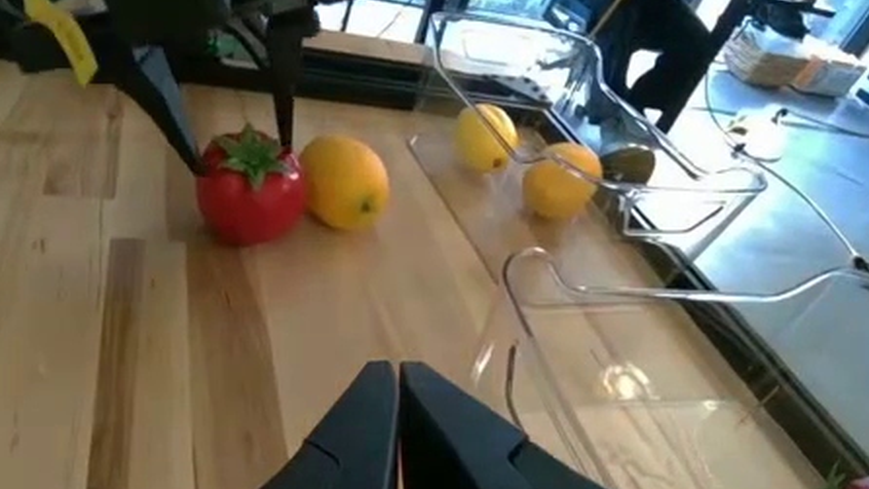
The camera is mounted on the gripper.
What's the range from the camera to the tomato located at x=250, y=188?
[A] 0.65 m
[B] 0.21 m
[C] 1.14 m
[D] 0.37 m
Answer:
[D] 0.37 m
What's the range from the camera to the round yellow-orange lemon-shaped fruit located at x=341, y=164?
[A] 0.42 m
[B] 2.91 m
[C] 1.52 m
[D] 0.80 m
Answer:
[A] 0.42 m
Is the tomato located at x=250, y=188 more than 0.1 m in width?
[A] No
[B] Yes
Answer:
[A] No
